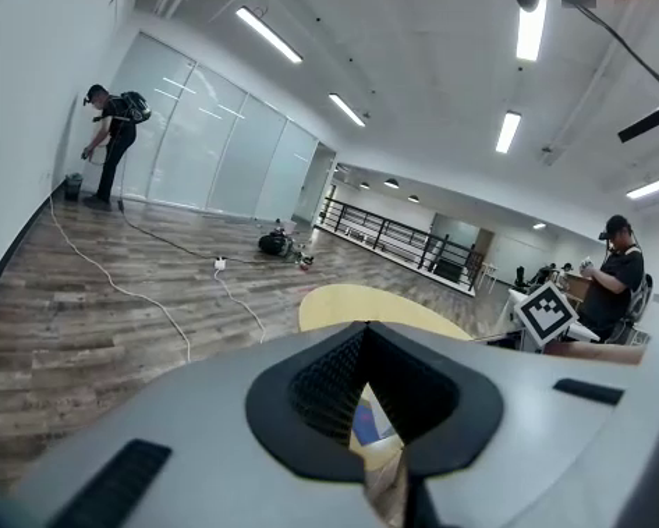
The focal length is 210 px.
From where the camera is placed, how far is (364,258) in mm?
4651

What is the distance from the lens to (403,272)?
444.8cm

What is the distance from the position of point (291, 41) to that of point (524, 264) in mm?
7863

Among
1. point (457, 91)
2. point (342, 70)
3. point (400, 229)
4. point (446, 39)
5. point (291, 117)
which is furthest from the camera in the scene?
point (400, 229)

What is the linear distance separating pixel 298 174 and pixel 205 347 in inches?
190.38

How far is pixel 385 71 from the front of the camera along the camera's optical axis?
9.633 feet

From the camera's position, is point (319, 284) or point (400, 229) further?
point (400, 229)

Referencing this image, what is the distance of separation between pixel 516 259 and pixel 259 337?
6.60 m

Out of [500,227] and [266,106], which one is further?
[500,227]

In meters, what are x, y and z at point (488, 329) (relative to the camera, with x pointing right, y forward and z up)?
(2.205, 2.518, -1.038)

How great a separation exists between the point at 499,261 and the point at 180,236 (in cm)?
721.0

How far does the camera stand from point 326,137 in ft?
16.84

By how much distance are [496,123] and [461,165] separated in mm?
1311

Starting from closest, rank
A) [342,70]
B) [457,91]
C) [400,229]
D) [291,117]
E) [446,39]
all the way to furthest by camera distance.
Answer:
[446,39] → [457,91] → [342,70] → [291,117] → [400,229]

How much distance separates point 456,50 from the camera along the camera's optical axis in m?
1.73

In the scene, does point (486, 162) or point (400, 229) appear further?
point (400, 229)

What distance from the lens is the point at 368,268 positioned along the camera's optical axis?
3.93m

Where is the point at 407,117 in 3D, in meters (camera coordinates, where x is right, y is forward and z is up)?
(1.888, 4.239, 3.656)

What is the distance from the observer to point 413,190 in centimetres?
560.1

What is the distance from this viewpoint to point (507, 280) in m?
4.87

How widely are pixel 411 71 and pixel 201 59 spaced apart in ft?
12.22

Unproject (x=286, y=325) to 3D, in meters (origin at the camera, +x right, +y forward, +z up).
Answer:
(-0.338, 1.669, -0.479)

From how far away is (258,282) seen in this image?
7.103 ft
